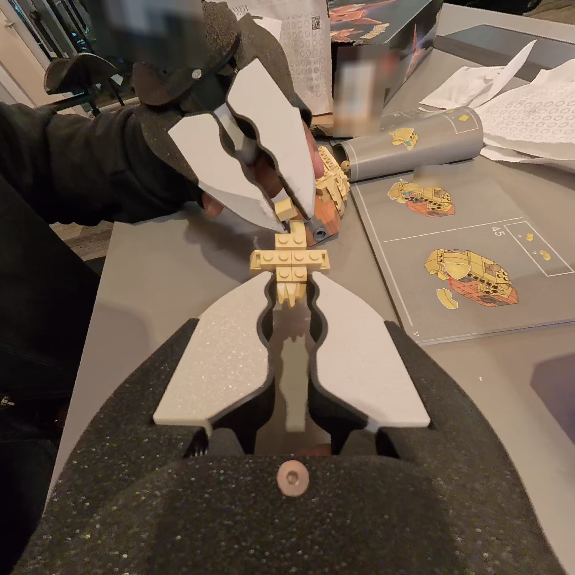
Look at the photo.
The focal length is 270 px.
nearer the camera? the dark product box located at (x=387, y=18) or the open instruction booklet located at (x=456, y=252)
open instruction booklet
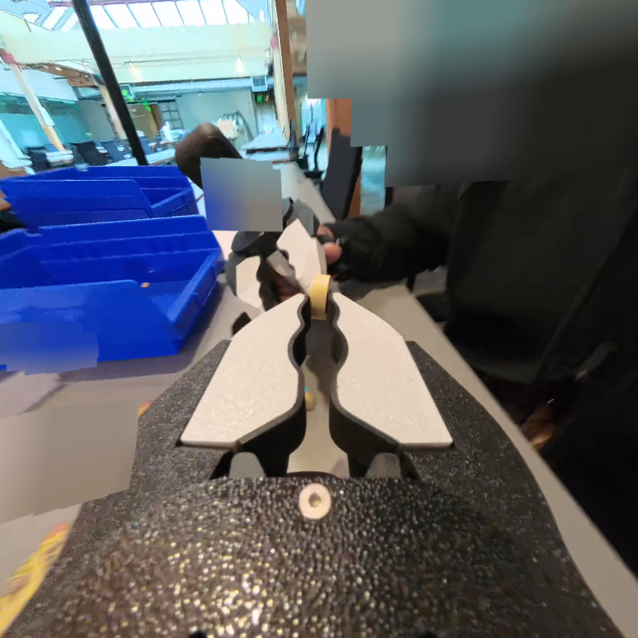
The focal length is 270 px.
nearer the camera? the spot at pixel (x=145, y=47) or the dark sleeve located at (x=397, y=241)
dark sleeve located at (x=397, y=241)
